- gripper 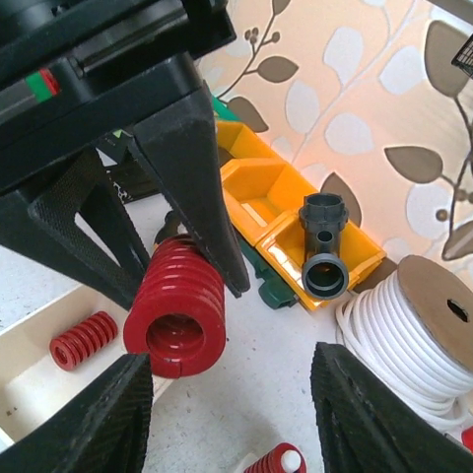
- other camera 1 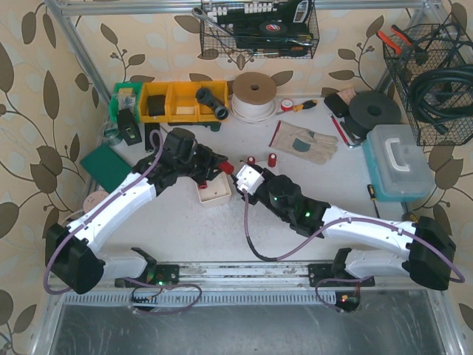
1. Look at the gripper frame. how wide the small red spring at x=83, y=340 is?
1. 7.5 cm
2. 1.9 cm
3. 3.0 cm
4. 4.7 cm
3.
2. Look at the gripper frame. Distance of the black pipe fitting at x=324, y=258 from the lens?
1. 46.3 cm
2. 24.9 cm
1.
